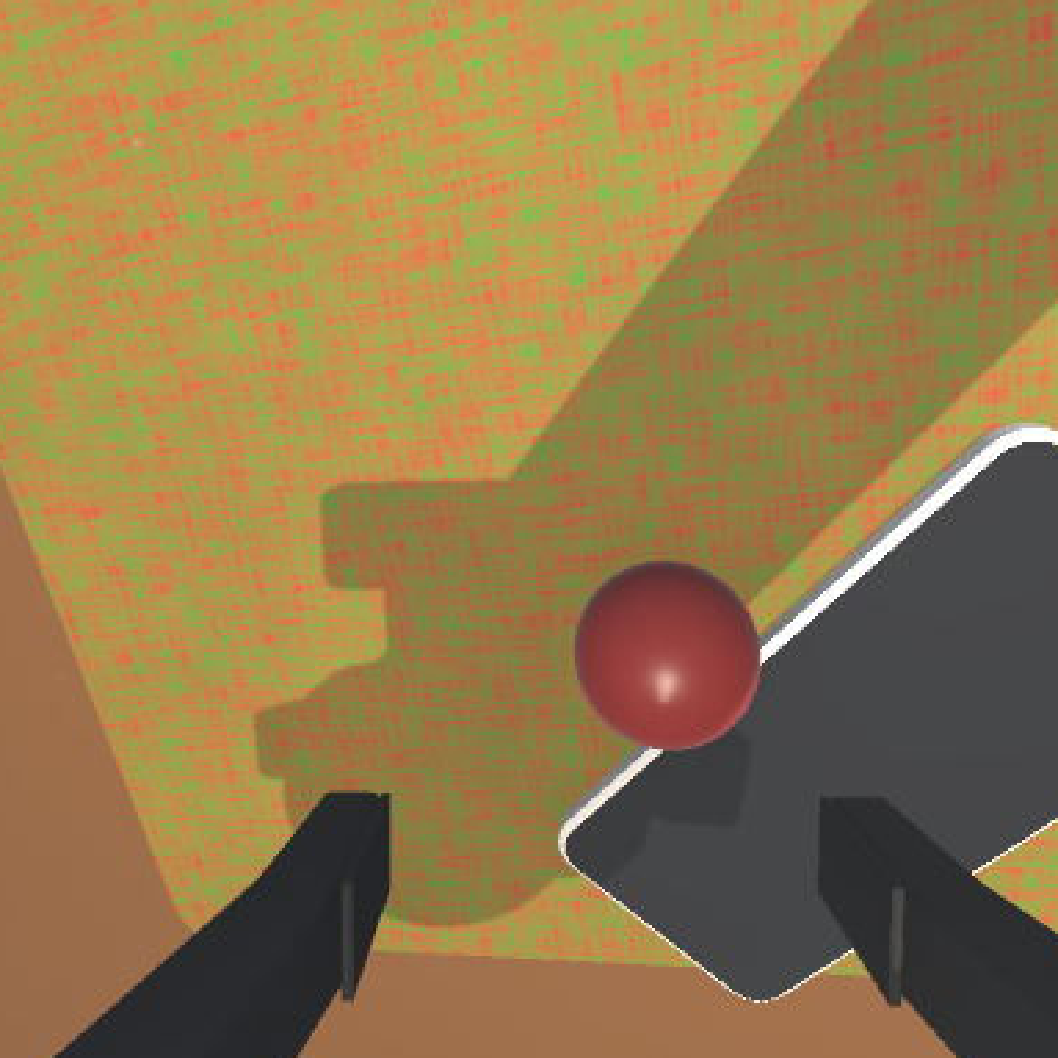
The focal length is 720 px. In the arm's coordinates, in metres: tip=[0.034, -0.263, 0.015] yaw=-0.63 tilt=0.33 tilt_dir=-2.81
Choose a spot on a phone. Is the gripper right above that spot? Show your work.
Phone: pixel (935, 703)
Spot straight below the gripper: (624, 699)
Offset right in the image ≈ 0.067 m
Offset up in the image ≈ -0.012 m
Image right, in the arm's axes = (cos(yaw), sin(yaw)) = (cos(-0.63), sin(-0.63)) = (0.808, -0.589)
Image up, in the arm's axes = (-sin(yaw), cos(yaw)) = (0.589, 0.808)
Move = offset right * image right + offset up * image up = 0.067 * (0.808, -0.589) + (-0.012) * (0.589, 0.808) = (0.047, -0.049) m
New position = tip + move = (0.034, -0.263) + (0.047, -0.049) = (0.081, -0.312) m
Length of the move = sqrt(0.047^2 + (-0.049)^2) = 0.068 m
Lined up (within 0.02 m)? 0.068 >= 0.02, so no
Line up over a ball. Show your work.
Ball: pixel (667, 656)
Spot straight below the gripper: (624, 699)
Offset right in the image ≈ 0.007 m
Offset up in the image ≈ 0.010 m
Image right, in the arm's axes = (cos(yaw), sin(yaw)) = (cos(-0.63), sin(-0.63)) = (0.808, -0.589)
Image up, in the arm's axes = (-sin(yaw), cos(yaw)) = (0.589, 0.808)
Move = offset right * image right + offset up * image up = 0.007 * (0.808, -0.589) + 0.010 * (0.589, 0.808) = (0.012, 0.004) m
New position = tip + move = (0.034, -0.263) + (0.012, 0.004) = (0.046, -0.259) m
Length of the move = sqrt(0.012^2 + 0.004^2) = 0.013 m
Already lined up (within 0.02 m)? 0.013 < 0.02, so yes
